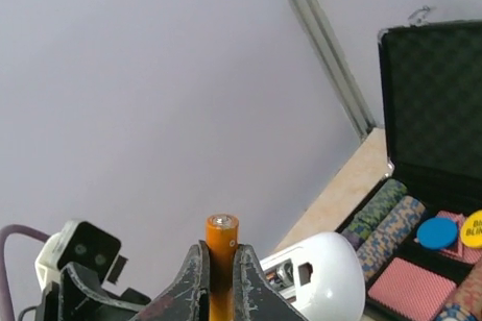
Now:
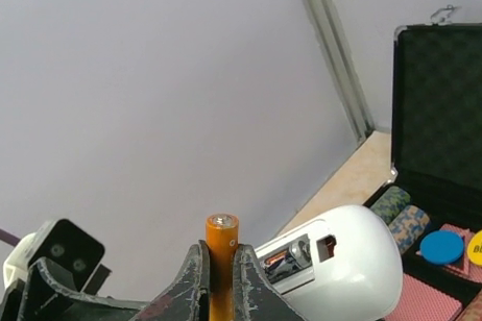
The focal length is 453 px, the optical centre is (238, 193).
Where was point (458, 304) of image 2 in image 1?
[452, 285]
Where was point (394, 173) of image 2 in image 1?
[391, 167]
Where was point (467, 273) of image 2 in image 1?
[461, 255]
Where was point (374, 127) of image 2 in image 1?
[374, 124]
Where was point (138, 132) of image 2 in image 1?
[148, 148]
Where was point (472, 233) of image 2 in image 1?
[464, 218]
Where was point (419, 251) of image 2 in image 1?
[417, 238]
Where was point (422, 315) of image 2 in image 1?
[418, 296]
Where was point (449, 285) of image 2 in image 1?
[444, 267]
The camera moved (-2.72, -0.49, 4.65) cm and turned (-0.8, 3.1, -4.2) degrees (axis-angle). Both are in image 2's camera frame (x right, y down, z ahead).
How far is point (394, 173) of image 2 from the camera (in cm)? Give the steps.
Same point in image 1: (391, 167)
Lens distortion: small
With the camera's turn undone = (391, 167) rotated by (0.8, -3.1, 4.2) degrees = (366, 171)
Parallax in x = 366 - 394 = -28 px
Pixels from centre = 366 - 238 = 128 px
Depth = (focal length · move right - pixels from centre · move ahead) / parallax = (453 · (-2.72) - 128 · 4.65) / (-28) = (-1232.16 - 595.2) / (-28) = -1827.36 / (-28) = 65.3 cm
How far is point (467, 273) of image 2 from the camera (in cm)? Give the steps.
Same point in image 1: (461, 255)
Lens distortion: small
With the camera's turn undone = (461, 255) rotated by (0.8, -3.1, 4.2) degrees = (426, 262)
Parallax in x = 426 - 467 = -41 px
Pixels from centre = 426 - 238 = 188 px
Depth = (focal length · move right - pixels from centre · move ahead) / parallax = (453 · (-2.72) - 188 · 4.65) / (-41) = (-1232.16 - 874.2) / (-41) = -2106.36 / (-41) = 51.4 cm
